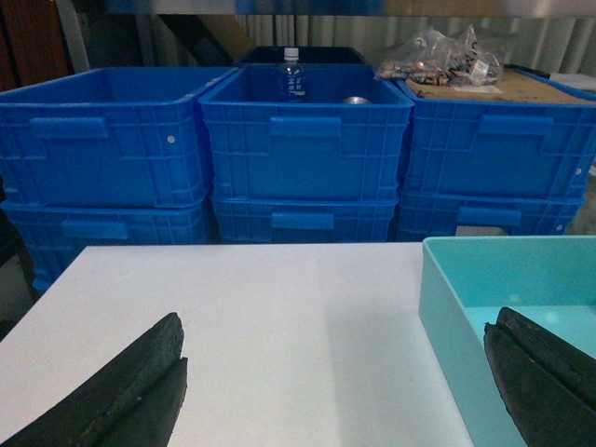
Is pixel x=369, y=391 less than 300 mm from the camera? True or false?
false
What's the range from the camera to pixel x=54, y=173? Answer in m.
0.560 m
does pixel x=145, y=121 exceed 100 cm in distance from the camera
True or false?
false
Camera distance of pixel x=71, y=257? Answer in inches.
24.9 in
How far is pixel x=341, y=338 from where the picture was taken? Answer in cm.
43.0 cm
